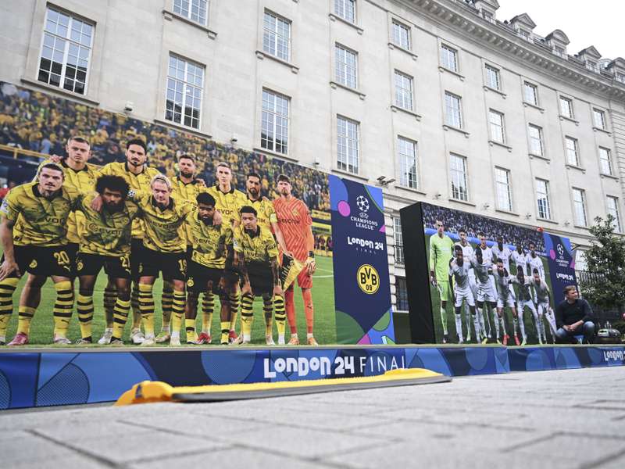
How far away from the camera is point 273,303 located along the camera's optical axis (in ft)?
35.1

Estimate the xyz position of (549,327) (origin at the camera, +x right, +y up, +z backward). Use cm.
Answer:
(863, -340, -1605)

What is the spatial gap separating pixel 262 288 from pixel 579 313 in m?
9.24

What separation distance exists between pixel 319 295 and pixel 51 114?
23.2 feet

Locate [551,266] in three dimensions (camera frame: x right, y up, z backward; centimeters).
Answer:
(916, -121, -1687)

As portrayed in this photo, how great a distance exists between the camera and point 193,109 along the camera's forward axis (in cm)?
1630

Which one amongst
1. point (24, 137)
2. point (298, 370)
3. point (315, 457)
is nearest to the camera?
point (315, 457)

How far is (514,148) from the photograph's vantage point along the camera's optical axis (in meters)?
26.3

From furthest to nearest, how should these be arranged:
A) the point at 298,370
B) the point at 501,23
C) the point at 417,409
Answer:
the point at 501,23
the point at 298,370
the point at 417,409

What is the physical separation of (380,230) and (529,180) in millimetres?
17882

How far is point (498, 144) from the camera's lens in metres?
25.6

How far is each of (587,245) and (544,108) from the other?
30.5 feet

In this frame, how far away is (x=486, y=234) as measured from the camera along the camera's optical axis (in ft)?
49.0

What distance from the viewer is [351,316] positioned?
38.4ft

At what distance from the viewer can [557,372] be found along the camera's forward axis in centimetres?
663

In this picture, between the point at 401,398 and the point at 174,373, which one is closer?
the point at 401,398

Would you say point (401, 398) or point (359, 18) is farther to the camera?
point (359, 18)

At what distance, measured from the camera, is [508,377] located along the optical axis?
5939mm

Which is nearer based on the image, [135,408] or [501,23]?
[135,408]

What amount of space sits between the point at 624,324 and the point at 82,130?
26.4 meters

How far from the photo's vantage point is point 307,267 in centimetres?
1135

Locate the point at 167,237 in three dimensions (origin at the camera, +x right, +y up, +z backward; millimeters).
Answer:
(-2977, -58, -9097)

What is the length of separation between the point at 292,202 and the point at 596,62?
3391 centimetres
